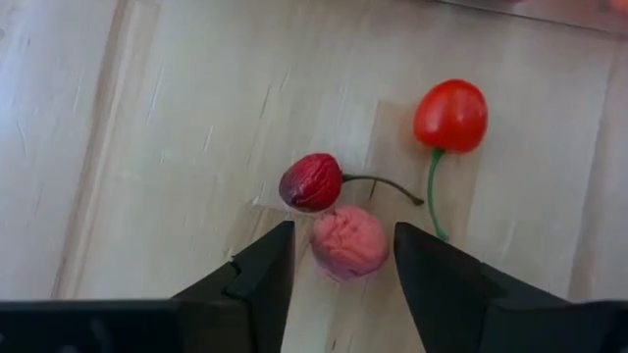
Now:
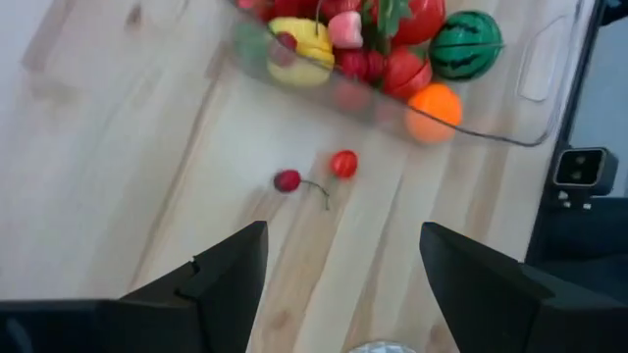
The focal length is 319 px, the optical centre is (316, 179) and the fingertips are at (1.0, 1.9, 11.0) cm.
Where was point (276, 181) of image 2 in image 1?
[286, 189]
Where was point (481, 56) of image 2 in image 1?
out of view
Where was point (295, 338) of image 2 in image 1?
out of view
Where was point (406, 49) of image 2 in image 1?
out of view
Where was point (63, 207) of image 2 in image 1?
out of view
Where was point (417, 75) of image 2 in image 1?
out of view
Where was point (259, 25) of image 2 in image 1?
out of view
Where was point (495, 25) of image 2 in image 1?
out of view
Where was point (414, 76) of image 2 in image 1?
out of view
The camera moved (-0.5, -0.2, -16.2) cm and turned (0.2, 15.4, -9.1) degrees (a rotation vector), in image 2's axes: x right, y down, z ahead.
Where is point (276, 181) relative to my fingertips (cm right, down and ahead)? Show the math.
In image 1: (286, 189)
Lens distortion: small
Without the rotation = (286, 189) rotated by (-0.2, -15.4, 9.1) degrees = (194, 178)
Parallax in x = 194 − 276 = -82 px
Pixels from centre = 194 − 316 = -122 px
Depth = (focal length × move right − pixels from centre × move ahead) ÷ parallax = (319 × (-0.5) − (-122) × (-16.2)) ÷ (-82) = (-159.5 − 1976.4) ÷ (-82) = -2135.9 ÷ (-82) = 26.0 cm
Right of the camera = (x − centre x) × depth ÷ focal length = (276 − 316) × 26.0 ÷ 319 = -3.3 cm
Down from the camera = (y − centre y) × depth ÷ focal length = (181 − 179) × 26.0 ÷ 319 = 0.2 cm
From the fingertips = (right, down, depth) − fingertips = (-3.3, 0.2, 26.0) − (1.0, 1.9, 11.0) = (-4.3, -1.7, 15.0) cm
Between the fingers? no
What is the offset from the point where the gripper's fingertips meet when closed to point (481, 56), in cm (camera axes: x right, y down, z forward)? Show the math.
In image 1: out of view, so can't triangulate
Depth ≈ 27.1 cm
Right of the camera ≈ 14.1 cm
Down from the camera ≈ -10.6 cm
From the fingertips = (right, down, depth) − fingertips = (14.1, -10.6, 27.1) − (1.0, 1.9, 11.0) = (13.1, -12.5, 16.1) cm
Between the fingers? no
